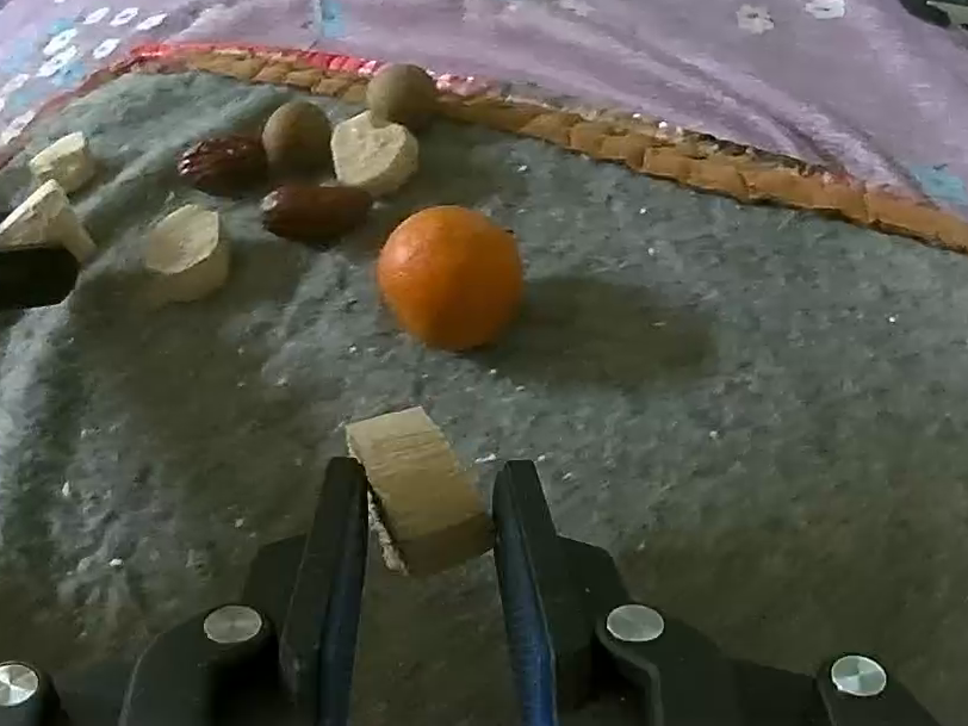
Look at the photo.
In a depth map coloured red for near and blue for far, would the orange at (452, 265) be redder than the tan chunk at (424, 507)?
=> no
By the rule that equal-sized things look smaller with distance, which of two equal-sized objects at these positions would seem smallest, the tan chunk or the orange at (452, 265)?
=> the orange
